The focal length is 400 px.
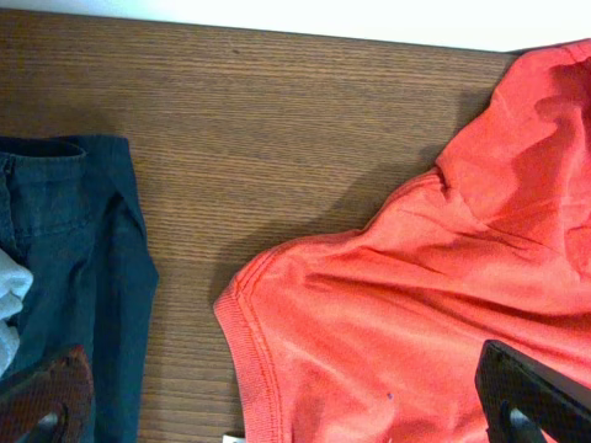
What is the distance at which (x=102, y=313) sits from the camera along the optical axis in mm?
212

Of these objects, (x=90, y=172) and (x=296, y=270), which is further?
(x=296, y=270)

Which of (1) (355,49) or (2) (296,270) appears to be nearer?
(2) (296,270)

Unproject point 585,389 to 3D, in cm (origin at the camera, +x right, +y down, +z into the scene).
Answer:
(5.0, 2.9, 7.0)

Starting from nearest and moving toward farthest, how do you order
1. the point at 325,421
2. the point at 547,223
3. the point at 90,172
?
the point at 90,172 < the point at 325,421 < the point at 547,223

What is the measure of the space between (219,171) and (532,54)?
217 millimetres

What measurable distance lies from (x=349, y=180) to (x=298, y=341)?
10.2 cm

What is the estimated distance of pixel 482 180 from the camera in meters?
0.252

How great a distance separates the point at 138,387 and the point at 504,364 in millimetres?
197

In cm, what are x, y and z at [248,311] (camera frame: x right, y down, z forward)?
(-2.7, 5.2, 23.0)

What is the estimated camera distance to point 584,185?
0.838 feet

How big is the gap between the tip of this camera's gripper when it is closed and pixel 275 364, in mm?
144

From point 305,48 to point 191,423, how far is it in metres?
0.239

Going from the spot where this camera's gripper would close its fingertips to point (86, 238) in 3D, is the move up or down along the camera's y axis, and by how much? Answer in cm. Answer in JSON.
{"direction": "up", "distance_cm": 2.5}

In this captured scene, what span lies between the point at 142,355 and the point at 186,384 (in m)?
0.032

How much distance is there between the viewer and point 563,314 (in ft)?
0.821

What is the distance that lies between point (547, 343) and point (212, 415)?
8.09 inches

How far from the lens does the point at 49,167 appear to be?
0.185 m

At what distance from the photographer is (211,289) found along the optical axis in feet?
0.775

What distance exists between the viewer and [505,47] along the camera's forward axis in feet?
0.869

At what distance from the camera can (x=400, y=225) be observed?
9.55 inches

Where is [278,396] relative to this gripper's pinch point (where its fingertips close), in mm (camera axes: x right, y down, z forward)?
(-7, 67, 134)

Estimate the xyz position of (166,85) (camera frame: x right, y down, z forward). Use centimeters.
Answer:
(-8.0, -8.4, 24.5)

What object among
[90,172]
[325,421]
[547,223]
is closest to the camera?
[90,172]

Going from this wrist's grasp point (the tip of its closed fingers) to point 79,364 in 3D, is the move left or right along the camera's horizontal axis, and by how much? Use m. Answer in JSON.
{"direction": "left", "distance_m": 0.046}

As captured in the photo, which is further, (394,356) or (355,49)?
(355,49)

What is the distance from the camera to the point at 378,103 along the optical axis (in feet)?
0.841
